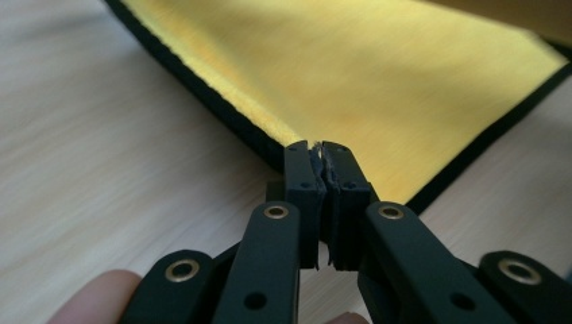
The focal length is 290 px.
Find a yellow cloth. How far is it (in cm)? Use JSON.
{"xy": [386, 77], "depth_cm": 23.7}
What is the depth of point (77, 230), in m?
0.159
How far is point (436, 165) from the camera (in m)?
0.197
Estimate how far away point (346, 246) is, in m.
0.085
